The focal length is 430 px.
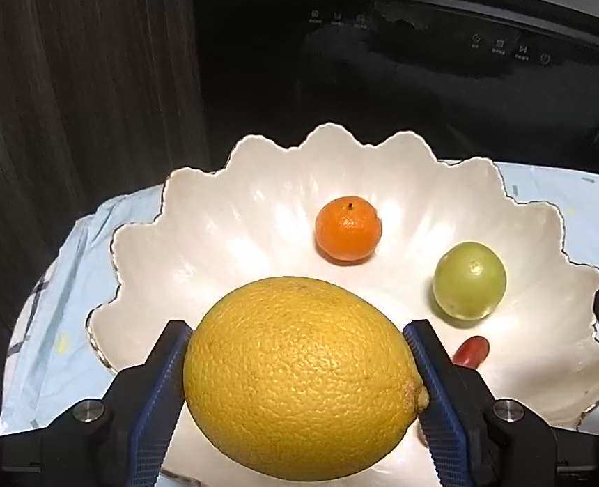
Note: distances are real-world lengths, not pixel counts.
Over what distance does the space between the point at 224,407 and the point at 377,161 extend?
25.9cm

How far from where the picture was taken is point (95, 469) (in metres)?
0.061

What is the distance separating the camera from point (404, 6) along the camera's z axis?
1.340ft

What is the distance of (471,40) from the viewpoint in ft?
1.330

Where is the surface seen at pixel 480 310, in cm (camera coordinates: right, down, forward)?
(11.1, 4.2, 24.5)

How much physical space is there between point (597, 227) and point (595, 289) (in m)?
0.174

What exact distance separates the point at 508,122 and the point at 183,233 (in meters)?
0.397

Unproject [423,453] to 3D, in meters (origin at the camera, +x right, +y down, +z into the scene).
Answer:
(0.064, 0.110, 0.198)

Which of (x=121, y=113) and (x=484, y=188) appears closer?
(x=484, y=188)

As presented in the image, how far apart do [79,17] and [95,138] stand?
0.490ft

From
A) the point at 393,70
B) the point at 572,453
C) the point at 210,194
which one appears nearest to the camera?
the point at 572,453

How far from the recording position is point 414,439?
206 mm

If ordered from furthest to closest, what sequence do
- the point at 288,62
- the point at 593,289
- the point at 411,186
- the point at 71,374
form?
the point at 288,62 > the point at 411,186 > the point at 71,374 > the point at 593,289

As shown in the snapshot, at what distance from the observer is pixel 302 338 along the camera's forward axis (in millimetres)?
89

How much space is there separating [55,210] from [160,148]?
209 mm

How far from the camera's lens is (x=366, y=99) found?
50.6cm

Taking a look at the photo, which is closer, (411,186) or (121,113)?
(411,186)

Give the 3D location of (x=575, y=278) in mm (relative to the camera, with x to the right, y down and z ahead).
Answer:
(168, 24, 221)

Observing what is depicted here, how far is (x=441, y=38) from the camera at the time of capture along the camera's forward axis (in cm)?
41.8

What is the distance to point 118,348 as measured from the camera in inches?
7.43

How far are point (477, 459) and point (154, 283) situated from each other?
20.6cm

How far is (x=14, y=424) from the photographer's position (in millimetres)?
195
